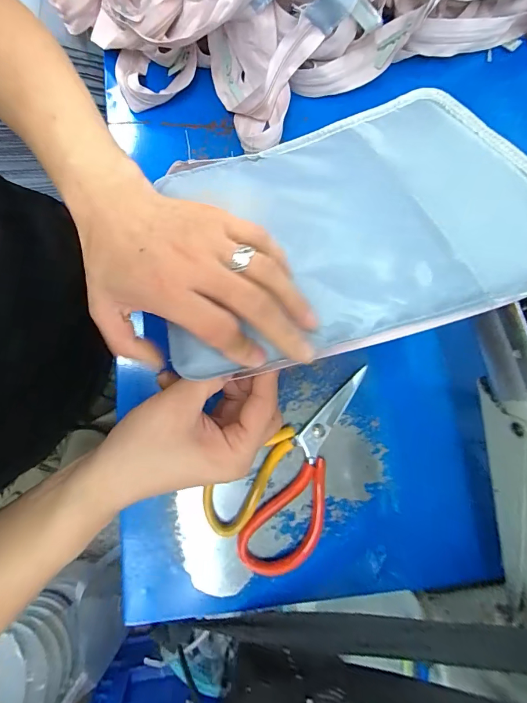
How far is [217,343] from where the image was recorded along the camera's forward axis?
0.218 meters

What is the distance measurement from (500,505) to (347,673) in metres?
0.169

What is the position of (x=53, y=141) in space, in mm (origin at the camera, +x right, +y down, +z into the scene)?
(-149, -149, 212)

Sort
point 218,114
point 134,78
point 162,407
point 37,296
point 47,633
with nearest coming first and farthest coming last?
point 162,407 < point 37,296 < point 134,78 < point 218,114 < point 47,633

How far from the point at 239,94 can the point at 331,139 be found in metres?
0.160

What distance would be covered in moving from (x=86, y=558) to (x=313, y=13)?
1214mm

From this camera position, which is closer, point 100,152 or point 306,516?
point 100,152

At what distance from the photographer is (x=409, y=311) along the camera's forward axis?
0.255m

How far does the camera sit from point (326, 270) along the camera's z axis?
268 mm

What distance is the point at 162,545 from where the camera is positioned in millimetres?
350

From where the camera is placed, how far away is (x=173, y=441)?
244 millimetres

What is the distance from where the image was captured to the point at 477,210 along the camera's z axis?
27.0 cm

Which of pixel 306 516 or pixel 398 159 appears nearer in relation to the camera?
pixel 398 159

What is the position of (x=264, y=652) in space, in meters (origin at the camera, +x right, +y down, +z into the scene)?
(-0.009, 0.266, 0.413)

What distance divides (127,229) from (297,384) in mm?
229

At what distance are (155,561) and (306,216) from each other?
1.043 feet

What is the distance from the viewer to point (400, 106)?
1.096ft

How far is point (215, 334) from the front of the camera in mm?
216

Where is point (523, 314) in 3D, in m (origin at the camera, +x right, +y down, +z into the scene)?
(0.162, -0.032, 0.264)

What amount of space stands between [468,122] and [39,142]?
0.358 meters

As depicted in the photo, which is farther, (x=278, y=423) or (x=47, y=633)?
(x=47, y=633)

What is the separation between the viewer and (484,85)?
1.593 feet

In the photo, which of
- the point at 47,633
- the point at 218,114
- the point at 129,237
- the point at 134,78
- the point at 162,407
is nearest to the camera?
the point at 129,237
